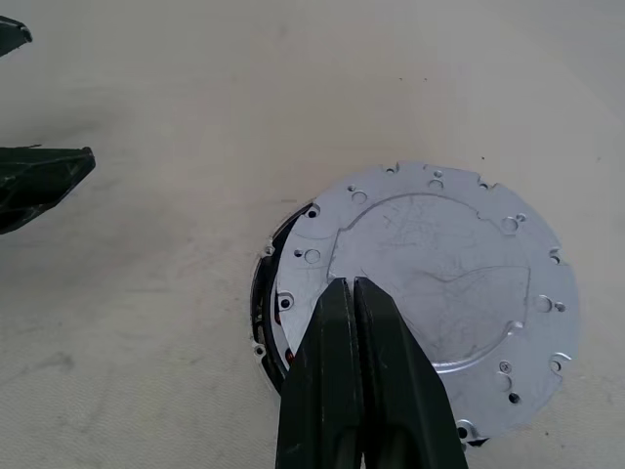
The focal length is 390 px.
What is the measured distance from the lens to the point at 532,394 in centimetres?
9.3

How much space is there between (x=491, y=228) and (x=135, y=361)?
0.416 ft

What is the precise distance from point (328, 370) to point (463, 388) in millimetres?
47

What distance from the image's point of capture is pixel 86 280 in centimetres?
14.6

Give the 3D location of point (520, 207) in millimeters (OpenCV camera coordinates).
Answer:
(68, -7, 119)

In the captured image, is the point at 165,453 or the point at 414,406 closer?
the point at 414,406

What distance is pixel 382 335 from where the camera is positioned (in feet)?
0.237

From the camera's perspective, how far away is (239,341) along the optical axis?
139mm

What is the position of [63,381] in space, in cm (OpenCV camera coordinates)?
(-8.3, 5.2, 12.8)

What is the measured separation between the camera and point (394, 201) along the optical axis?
117 mm

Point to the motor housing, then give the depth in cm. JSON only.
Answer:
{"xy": [262, 323], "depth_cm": 11.3}

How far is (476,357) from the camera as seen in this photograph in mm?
96

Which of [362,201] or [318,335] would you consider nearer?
[318,335]

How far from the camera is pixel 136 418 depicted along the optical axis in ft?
0.407

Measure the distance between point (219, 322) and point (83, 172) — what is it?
0.070 meters

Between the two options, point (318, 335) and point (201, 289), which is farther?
point (201, 289)

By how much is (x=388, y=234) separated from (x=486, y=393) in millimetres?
48

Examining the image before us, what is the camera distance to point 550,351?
9.8 cm
